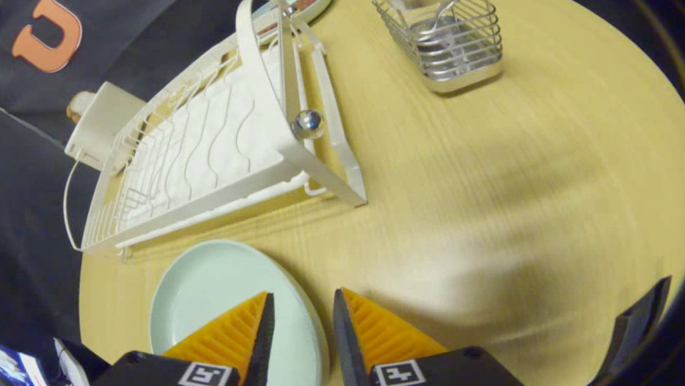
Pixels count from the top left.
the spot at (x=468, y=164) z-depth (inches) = 7
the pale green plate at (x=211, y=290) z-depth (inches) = 8
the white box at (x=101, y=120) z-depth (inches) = 15
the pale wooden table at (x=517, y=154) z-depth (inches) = 6
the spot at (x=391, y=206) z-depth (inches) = 8
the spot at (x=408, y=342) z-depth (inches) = 4
